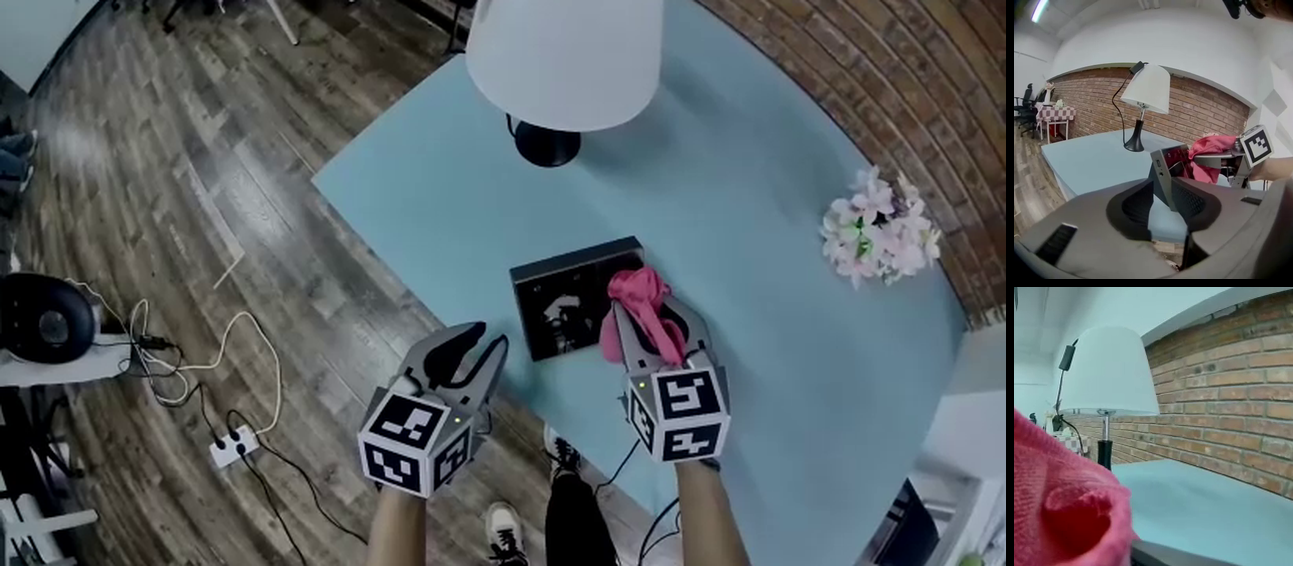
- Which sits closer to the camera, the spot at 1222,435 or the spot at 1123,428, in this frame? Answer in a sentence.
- In this photo, of the spot at 1222,435 and the spot at 1123,428, the one closer to the camera is the spot at 1222,435.
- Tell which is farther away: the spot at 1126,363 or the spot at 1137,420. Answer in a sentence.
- Between the spot at 1126,363 and the spot at 1137,420, the one lying at greater depth is the spot at 1137,420.
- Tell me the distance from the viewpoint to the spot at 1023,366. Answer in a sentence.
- Relative to the camera, the spot at 1023,366 sits at a depth of 298.0 cm.
